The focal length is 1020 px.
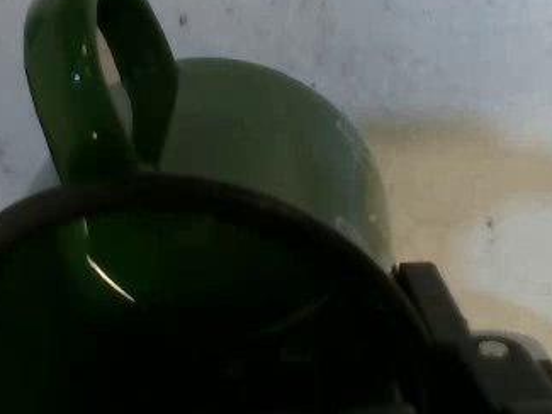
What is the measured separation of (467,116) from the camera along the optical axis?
0.245 metres

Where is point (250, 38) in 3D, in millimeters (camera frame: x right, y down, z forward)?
(-6, -41, 246)

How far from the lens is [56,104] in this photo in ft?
0.483

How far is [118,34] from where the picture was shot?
0.608 ft

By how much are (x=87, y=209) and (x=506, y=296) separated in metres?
0.138

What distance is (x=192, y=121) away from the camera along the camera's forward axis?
0.546 ft

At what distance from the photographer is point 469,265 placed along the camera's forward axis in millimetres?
251

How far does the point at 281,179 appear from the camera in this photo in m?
0.154

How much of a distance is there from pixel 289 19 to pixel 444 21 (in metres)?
0.036

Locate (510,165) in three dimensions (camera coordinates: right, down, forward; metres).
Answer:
(0.055, -0.010, 0.246)

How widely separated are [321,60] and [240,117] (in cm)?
7.9

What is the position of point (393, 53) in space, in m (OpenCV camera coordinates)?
(0.028, -0.037, 0.244)

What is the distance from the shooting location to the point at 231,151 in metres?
0.158

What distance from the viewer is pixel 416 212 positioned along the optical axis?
0.819ft

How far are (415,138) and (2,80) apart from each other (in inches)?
4.08

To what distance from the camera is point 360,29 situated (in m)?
0.244

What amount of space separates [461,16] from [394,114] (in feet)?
0.090
